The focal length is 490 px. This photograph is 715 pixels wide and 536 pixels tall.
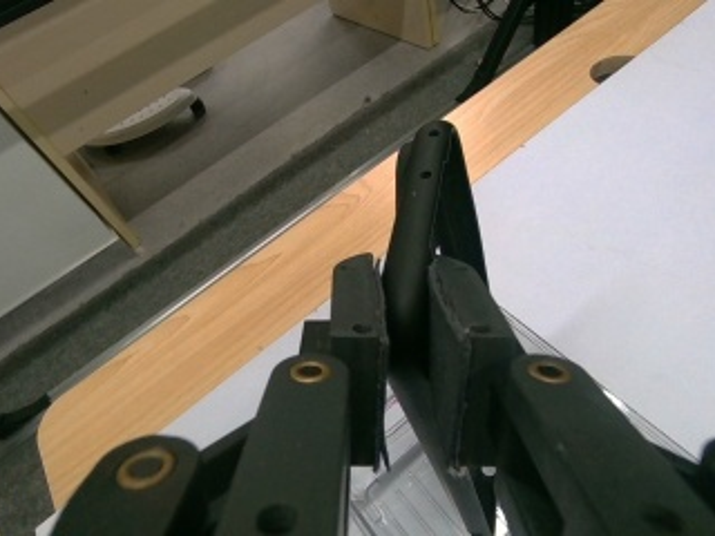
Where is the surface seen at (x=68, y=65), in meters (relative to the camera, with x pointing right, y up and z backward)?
(-0.634, 0.443, -1.042)

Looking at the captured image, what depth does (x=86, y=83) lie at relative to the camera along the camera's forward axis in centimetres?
108.2

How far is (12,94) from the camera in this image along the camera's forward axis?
1008 mm

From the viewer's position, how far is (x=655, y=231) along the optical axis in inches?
11.76

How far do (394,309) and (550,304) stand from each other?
217mm

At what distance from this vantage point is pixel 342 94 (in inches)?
63.44

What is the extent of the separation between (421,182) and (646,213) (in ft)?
0.839

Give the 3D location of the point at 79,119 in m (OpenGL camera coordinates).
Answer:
(-0.651, 0.348, -1.115)

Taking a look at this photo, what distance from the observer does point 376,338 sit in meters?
0.079

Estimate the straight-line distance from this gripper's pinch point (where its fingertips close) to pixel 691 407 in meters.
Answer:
0.204

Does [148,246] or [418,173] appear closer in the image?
[418,173]

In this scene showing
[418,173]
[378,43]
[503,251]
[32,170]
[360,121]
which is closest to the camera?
[418,173]

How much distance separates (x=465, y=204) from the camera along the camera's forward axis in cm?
15.3

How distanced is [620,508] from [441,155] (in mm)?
92

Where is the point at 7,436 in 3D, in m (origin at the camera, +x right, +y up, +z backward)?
(-0.794, -0.383, -1.078)

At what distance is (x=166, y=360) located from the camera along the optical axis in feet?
1.150

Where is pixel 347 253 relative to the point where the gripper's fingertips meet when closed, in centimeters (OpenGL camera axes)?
(-1.6, 1.9, -26.0)

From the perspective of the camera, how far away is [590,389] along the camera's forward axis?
67mm

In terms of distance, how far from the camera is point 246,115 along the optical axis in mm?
1675

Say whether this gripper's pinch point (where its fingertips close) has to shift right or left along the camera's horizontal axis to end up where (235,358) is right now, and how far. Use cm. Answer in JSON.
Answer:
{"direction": "left", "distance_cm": 9.3}

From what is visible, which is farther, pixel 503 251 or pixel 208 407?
pixel 503 251

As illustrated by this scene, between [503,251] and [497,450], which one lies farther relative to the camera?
[503,251]

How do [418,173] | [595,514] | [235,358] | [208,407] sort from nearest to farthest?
[595,514]
[418,173]
[208,407]
[235,358]

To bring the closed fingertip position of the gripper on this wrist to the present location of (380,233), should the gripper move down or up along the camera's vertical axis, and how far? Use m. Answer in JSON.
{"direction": "up", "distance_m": 0.034}

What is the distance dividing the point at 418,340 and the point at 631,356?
211mm

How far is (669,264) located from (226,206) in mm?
1266

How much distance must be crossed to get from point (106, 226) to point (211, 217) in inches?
10.84
